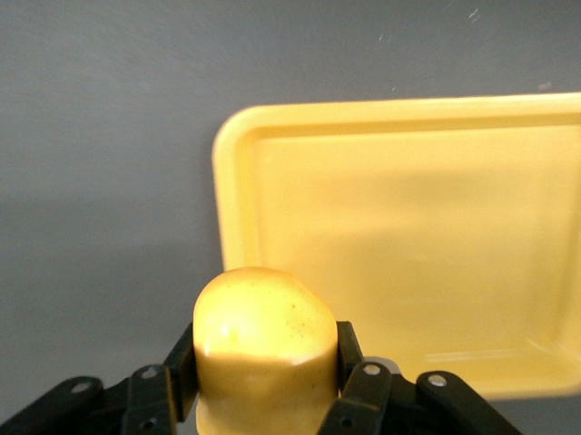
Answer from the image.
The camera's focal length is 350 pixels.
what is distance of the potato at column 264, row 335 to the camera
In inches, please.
5.1 in
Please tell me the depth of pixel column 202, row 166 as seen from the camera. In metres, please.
0.290 m
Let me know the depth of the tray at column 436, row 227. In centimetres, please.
30.7 cm
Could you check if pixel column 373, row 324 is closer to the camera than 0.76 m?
yes
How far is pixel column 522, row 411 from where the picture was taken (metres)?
0.370 m
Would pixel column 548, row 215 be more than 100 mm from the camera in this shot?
yes
